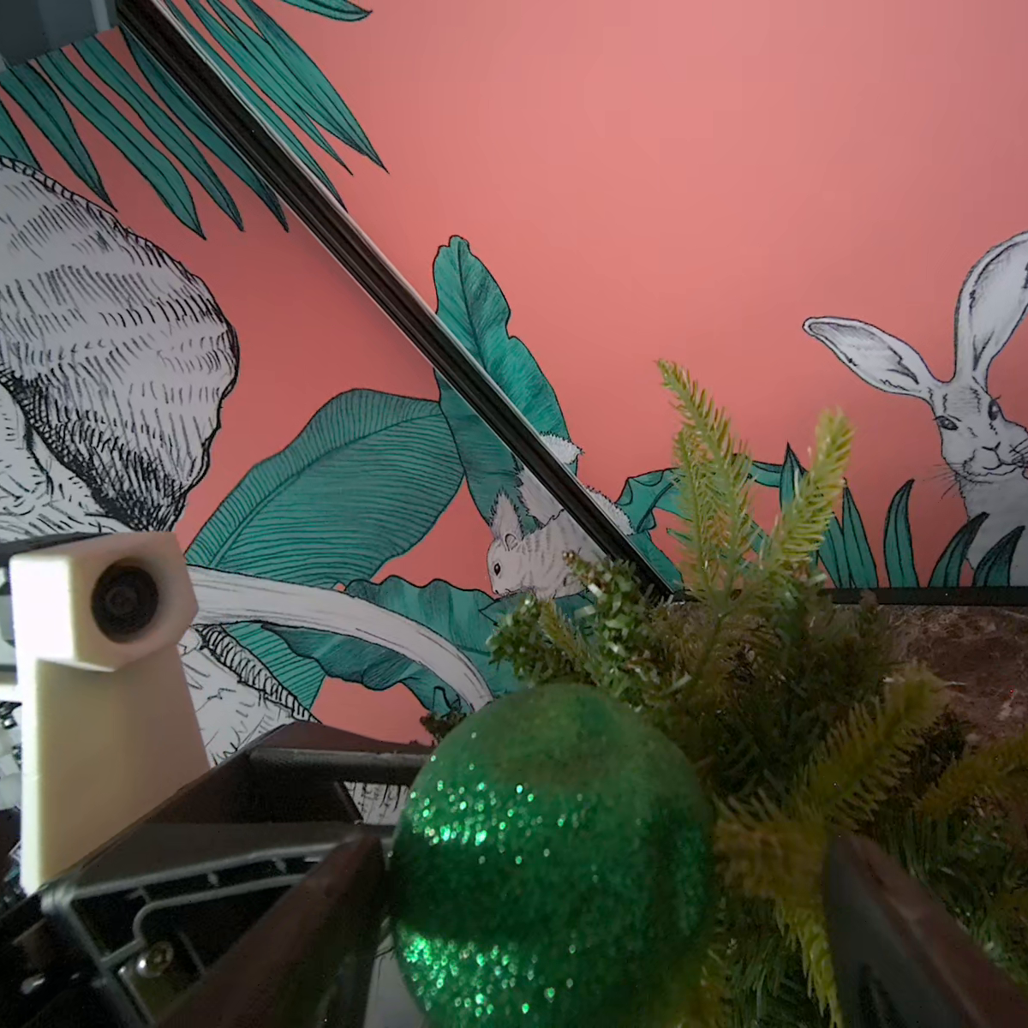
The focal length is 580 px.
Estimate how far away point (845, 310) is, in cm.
43.7
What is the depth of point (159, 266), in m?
0.62
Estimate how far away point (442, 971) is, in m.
0.09
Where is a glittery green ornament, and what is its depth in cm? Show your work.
Position in the image: (555, 829)
Edges: (392, 856), (711, 856)
Size in the image = 711 - 392 = 319 px
Actual size: about 5.3 cm
Distance = focal length * actual size / size in the image = 580 * 5.3 / 319 = 9.6 cm
